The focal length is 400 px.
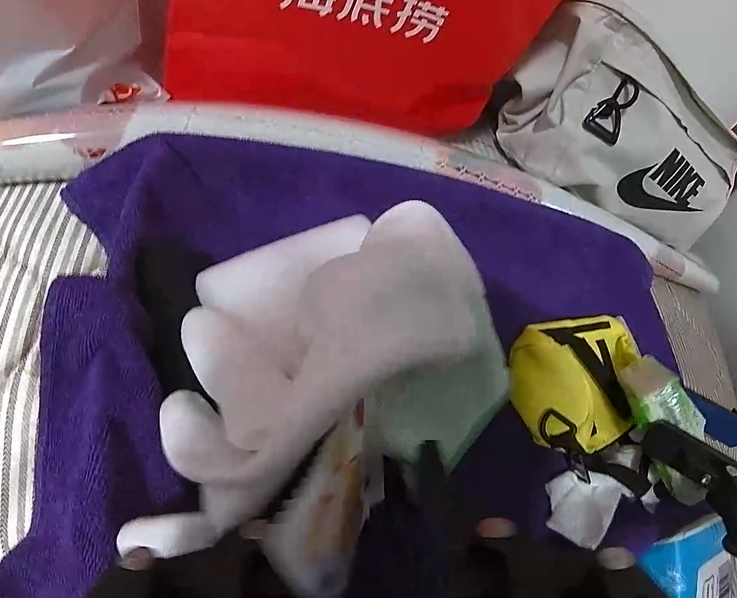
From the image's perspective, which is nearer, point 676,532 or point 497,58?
point 676,532

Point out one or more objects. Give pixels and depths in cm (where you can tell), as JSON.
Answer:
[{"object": "mint-green cloth", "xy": [434, 406], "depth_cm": 13.0}, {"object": "yellow pouch", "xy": [566, 380], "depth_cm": 17.2}, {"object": "fruit-print packet", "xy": [329, 505]}, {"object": "purple towel", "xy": [316, 210], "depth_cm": 19.1}]

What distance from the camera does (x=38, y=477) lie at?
9.1 cm

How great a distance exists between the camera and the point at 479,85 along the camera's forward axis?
0.824 ft

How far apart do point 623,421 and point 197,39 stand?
32.4cm

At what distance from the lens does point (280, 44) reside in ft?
0.680

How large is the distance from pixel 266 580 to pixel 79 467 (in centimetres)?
6.8

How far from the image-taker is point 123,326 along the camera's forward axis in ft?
0.354

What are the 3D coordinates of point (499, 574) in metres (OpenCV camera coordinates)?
(0.026, 0.054, 0.063)

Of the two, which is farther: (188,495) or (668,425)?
(668,425)

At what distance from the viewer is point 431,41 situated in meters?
0.216

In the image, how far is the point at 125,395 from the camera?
0.335 ft

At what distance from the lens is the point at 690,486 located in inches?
5.46

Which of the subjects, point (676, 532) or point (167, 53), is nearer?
point (676, 532)

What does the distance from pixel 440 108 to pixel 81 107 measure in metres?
0.231

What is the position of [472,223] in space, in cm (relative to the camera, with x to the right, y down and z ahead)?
(5.9, -4.4, 22.2)

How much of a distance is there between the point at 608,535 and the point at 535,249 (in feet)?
0.571

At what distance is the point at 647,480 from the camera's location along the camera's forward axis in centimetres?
15.2
